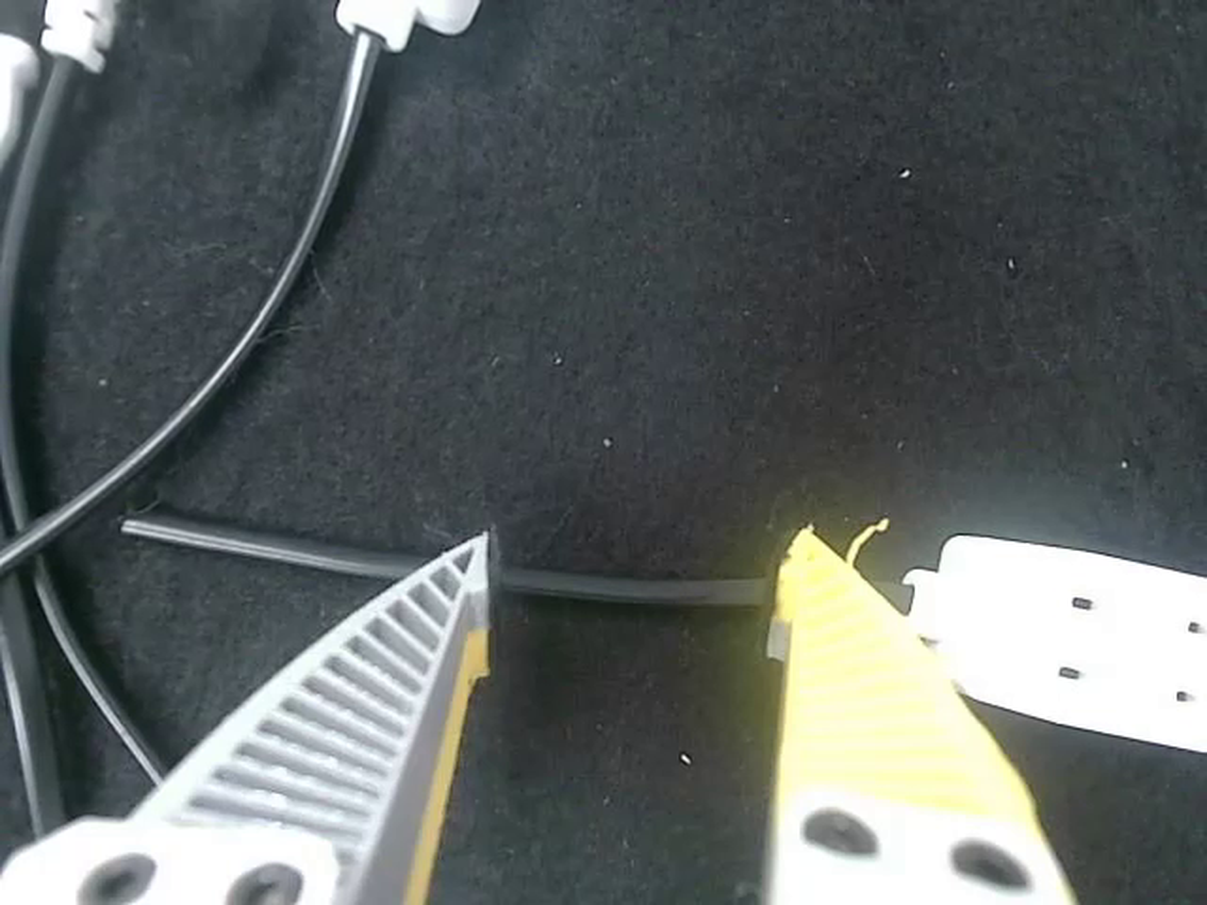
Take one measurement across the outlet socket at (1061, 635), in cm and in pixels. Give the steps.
Actual size ≈ 2.9 cm
Edges: (1044, 720), (1078, 551)
Size in pixels = √((1078 - 1044)² + (720 - 551)²) = 172 px
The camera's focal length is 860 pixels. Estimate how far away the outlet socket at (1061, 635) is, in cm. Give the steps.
Distance = focal length · actual size / size in pixels = 860 · 2.9 / 172 = 14.5 cm
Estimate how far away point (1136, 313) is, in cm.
17.6
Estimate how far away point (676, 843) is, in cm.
15.0
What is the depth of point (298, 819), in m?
0.078
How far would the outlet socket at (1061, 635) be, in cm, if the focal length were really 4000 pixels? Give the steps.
Distance = focal length · actual size / size in pixels = 4000 · 2.9 / 172 = 67.4 cm
